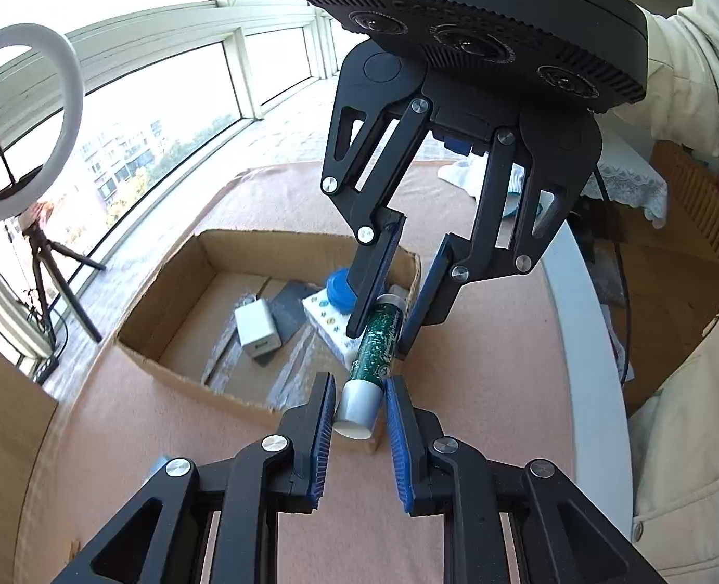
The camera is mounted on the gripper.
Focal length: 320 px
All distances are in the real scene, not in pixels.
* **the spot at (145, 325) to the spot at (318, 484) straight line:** 295 mm.
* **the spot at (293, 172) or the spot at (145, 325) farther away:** The spot at (293, 172).
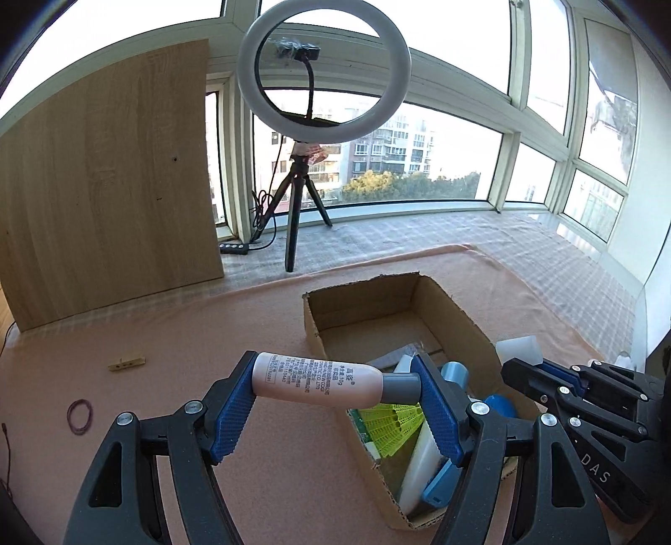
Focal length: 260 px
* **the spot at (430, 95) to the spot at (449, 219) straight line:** 360 mm.
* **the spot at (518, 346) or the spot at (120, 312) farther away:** The spot at (120, 312).
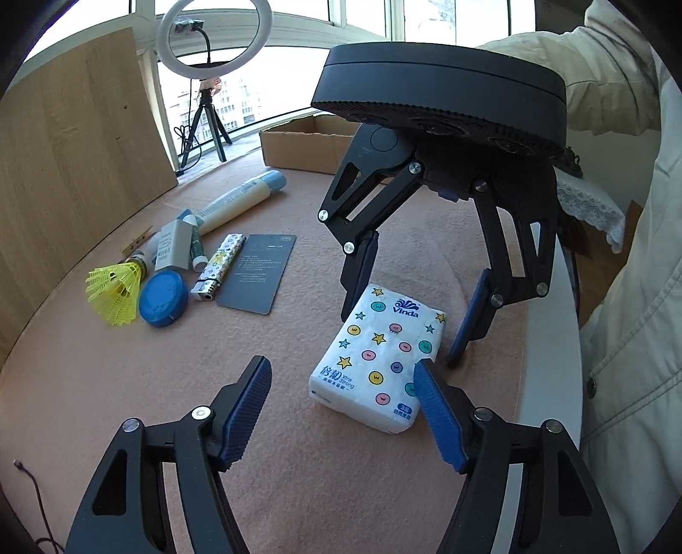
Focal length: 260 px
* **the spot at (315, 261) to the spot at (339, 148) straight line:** 211 mm.
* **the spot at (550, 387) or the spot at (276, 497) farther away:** The spot at (550, 387).
